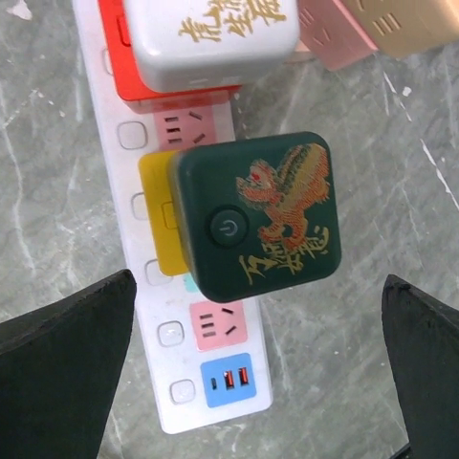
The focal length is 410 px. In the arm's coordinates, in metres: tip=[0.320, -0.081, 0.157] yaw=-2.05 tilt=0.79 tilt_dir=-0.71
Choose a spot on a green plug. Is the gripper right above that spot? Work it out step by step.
Green plug: at (259, 215)
Spot straight below the gripper: (258, 280)
Gap right in the picture ~ 0.001 m
Gap up in the picture ~ 0.023 m
Picture right, in the arm's axes = (cos(yaw), sin(yaw)) = (cos(-2.05), sin(-2.05)) = (-0.461, -0.887)
Picture up, in the arm's axes = (-sin(yaw), cos(yaw)) = (0.887, -0.461)
Move = gap right * picture right + gap up * picture up = 0.001 * (-0.461, -0.887) + 0.023 * (0.887, -0.461) = (0.020, -0.011) m
Target = tip + move = (0.320, -0.081) + (0.020, -0.011) = (0.340, -0.092) m
Distance to move = sqrt(0.020**2 + (-0.011)**2) = 0.023 m
Lined up (within 0.02 m)? 0.023 >= 0.02, so no
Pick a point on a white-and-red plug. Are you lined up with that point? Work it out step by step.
White-and-red plug: at (200, 43)
Spot straight below the gripper: (258, 280)
Gap right in the picture ~ -0.020 m
Gap up in the picture ~ 0.079 m
Picture right, in the arm's axes = (cos(yaw), sin(yaw)) = (cos(-2.05), sin(-2.05)) = (-0.461, -0.887)
Picture up, in the arm's axes = (-sin(yaw), cos(yaw)) = (0.887, -0.461)
Move = gap right * picture right + gap up * picture up = -0.020 * (-0.461, -0.887) + 0.079 * (0.887, -0.461) = (0.079, -0.019) m
Target = tip + move = (0.320, -0.081) + (0.079, -0.019) = (0.399, -0.100) m
Distance to move = sqrt(0.079**2 + (-0.019)**2) = 0.081 m
Lined up (within 0.02 m)? 0.081 >= 0.02, so no
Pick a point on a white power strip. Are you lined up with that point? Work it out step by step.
White power strip: at (175, 368)
Spot straight below the gripper: (258, 280)
Gap right in the picture ~ -0.032 m
Gap up in the picture ~ -0.088 m
Picture right, in the arm's axes = (cos(yaw), sin(yaw)) = (cos(-2.05), sin(-2.05)) = (-0.461, -0.887)
Picture up, in the arm's axes = (-sin(yaw), cos(yaw)) = (0.887, -0.461)
Move = gap right * picture right + gap up * picture up = -0.032 * (-0.461, -0.887) + (-0.088) * (0.887, -0.461) = (-0.063, 0.069) m
Target = tip + move = (0.320, -0.081) + (-0.063, 0.069) = (0.257, -0.012) m
Distance to move = sqrt((-0.063)**2 + 0.069**2) = 0.093 m
Lined up (within 0.02 m)? 0.093 >= 0.02, so no
